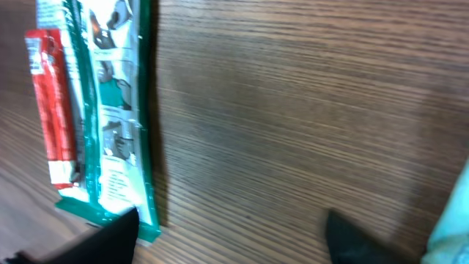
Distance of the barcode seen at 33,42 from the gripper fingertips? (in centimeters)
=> about 24.4 centimeters
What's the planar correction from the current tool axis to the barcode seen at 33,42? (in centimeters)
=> 18.1 centimeters left, 5.6 centimeters up
